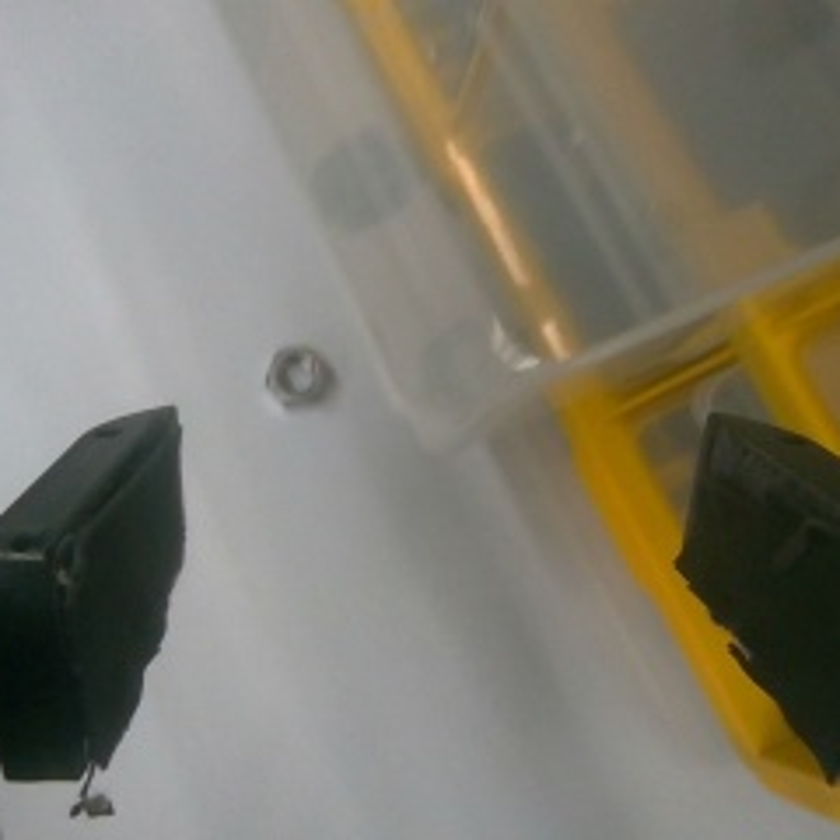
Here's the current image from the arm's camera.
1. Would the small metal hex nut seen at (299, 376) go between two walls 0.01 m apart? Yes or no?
No
